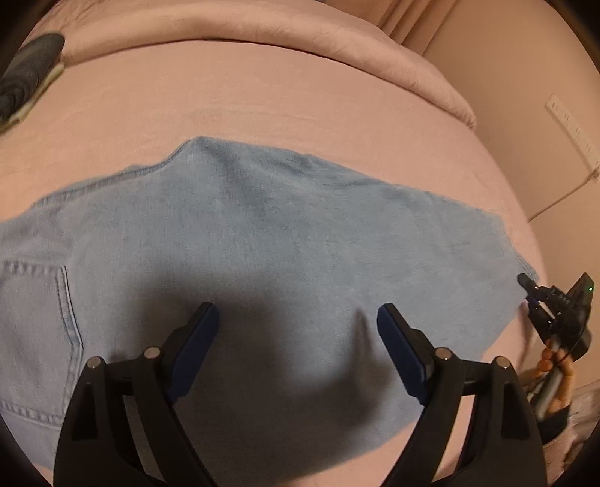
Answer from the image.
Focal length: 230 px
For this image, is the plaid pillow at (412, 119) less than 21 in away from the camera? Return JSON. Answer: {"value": null}
Kindly provide the distance between the spot at (348, 153) and the spot at (293, 59). I need it in inches. Return JSON. Answer: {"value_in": 10.6}
Is it the spot at (365, 63) or the spot at (407, 185) that's farther from the camera? Return JSON. Answer: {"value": "spot at (365, 63)"}
Estimate how far from the lens the pink bed at (225, 97) is. I need it in inches. Return JSON. Answer: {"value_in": 8.8}
